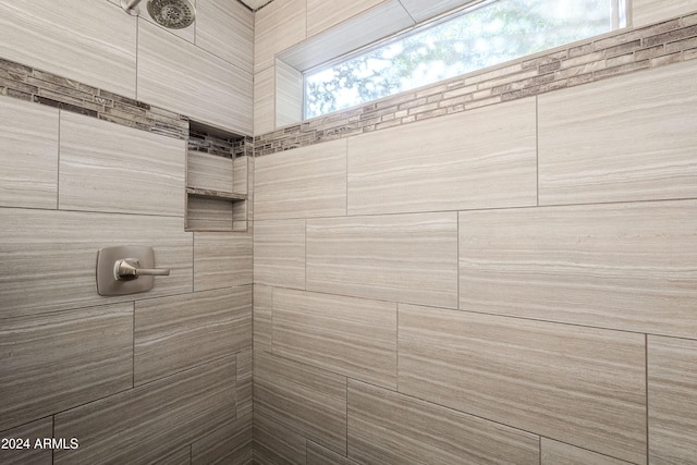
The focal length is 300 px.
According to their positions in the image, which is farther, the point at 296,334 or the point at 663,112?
the point at 296,334

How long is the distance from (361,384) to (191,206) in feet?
3.35

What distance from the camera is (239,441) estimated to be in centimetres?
137

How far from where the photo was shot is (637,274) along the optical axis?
27.2 inches

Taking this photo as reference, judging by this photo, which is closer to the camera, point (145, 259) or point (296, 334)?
point (145, 259)

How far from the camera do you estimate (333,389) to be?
46.3 inches

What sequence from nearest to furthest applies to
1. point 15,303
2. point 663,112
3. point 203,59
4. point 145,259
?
1. point 663,112
2. point 15,303
3. point 145,259
4. point 203,59

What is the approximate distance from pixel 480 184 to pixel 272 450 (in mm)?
1397

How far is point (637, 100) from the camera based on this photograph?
702 mm

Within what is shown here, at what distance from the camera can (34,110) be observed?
862mm

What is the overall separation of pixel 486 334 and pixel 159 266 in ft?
3.68

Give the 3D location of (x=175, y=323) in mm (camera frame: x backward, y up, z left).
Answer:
(-1164, -350, 660)

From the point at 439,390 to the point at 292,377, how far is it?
2.11 feet

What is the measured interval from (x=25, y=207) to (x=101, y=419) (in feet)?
2.26

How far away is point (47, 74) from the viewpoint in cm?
89

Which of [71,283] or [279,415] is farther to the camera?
[279,415]

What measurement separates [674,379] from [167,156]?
159 centimetres

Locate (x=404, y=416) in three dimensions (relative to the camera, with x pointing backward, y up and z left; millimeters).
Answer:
(-1005, -607, -185)

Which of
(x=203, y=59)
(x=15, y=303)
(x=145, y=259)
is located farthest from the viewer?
(x=203, y=59)

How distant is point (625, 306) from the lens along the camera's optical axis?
0.70 meters

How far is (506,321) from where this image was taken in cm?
84

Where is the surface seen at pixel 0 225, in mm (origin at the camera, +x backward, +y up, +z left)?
(-803, 17, 918)

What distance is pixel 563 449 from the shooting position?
2.51 feet
